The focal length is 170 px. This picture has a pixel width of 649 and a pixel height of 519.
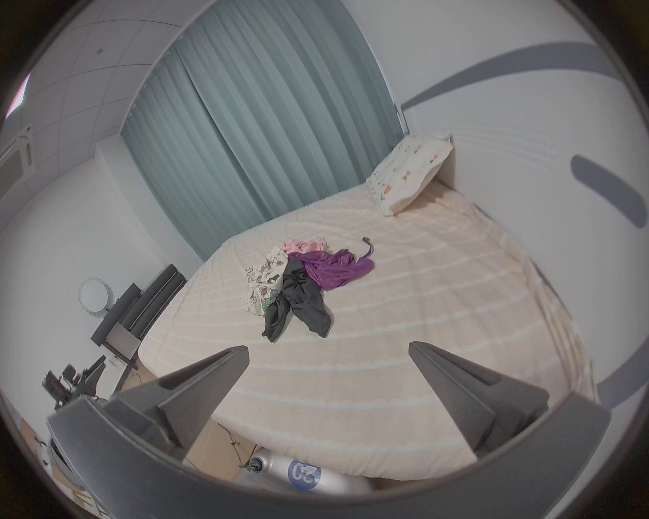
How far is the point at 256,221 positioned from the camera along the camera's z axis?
79.47 inches

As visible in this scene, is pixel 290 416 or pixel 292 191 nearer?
pixel 290 416

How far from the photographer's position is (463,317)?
0.957ft

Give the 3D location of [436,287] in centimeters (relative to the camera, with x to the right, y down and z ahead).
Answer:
(27.3, 6.7, 37.9)

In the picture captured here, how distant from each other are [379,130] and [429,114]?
2.905 ft

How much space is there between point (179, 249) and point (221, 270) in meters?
2.045

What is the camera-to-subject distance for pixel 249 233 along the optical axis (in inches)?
62.50

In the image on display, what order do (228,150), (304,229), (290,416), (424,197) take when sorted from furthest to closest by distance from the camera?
(228,150) > (304,229) > (424,197) > (290,416)

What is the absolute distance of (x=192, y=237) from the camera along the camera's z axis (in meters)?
2.419

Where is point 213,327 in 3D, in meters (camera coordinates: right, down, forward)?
(-0.469, 0.290, 0.641)

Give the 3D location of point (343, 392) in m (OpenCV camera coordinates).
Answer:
(0.038, 0.257, 0.289)

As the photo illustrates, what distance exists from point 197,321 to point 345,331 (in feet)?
2.592

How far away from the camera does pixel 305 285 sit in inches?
21.74

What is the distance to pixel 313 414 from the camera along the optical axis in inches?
10.74

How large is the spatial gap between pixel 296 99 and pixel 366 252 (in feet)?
4.929

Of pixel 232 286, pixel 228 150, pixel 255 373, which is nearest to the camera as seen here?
pixel 255 373

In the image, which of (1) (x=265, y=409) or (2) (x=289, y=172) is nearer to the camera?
(1) (x=265, y=409)

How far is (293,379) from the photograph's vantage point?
0.351 meters

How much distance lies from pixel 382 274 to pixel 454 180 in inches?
20.72

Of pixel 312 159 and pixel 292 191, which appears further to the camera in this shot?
pixel 292 191

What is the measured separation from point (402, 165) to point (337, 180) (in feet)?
3.158

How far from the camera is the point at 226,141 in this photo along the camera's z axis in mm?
1449

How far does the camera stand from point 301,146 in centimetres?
142.3
